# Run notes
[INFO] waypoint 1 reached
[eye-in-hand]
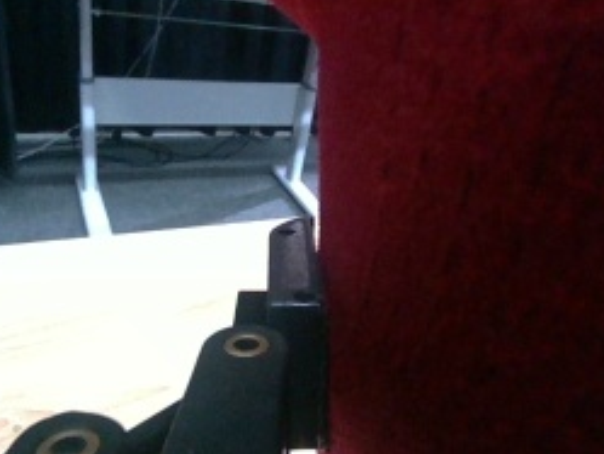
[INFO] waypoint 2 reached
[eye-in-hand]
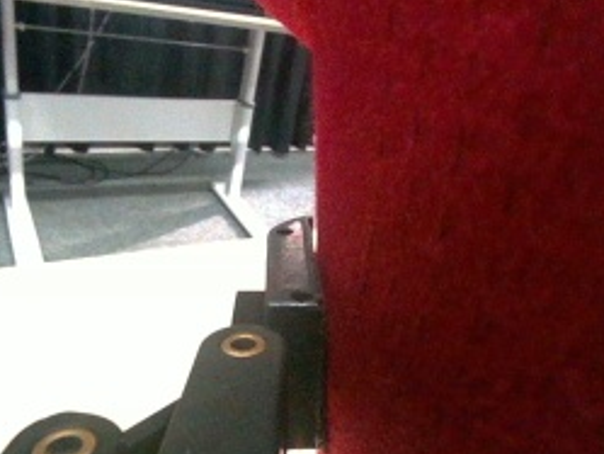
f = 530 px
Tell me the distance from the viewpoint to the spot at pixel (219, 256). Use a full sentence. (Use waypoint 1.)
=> Measured from the camera, the spot at pixel (219, 256) is 19.4 inches away.
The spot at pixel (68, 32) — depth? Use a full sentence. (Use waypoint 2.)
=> Along the camera's viewing axis, the spot at pixel (68, 32) is 66.1 inches out.
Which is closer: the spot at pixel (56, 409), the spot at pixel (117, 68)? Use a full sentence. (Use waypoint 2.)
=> In the comparison between the spot at pixel (56, 409) and the spot at pixel (117, 68), the closer to the camera is the spot at pixel (56, 409).
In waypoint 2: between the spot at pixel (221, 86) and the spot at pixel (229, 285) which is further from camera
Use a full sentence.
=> Of the two, the spot at pixel (221, 86) and the spot at pixel (229, 285), the farther is the spot at pixel (221, 86).
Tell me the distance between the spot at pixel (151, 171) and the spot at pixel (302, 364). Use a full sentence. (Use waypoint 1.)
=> The spot at pixel (151, 171) and the spot at pixel (302, 364) sit about 75.7 inches from each other.
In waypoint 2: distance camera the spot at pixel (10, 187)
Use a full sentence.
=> From where the picture was taken, the spot at pixel (10, 187) is about 61.1 inches away.
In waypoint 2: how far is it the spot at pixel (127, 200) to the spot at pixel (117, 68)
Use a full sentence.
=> Measured point to point, the spot at pixel (127, 200) and the spot at pixel (117, 68) are 17.7 inches apart.
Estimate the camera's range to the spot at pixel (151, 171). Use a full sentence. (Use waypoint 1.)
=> The camera sees the spot at pixel (151, 171) at a depth of 75.3 inches.
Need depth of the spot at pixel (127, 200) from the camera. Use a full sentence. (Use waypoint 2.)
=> Measured from the camera, the spot at pixel (127, 200) is 72.1 inches away.
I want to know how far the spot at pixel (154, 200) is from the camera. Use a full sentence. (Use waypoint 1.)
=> In camera coordinates, the spot at pixel (154, 200) has a depth of 67.9 inches.
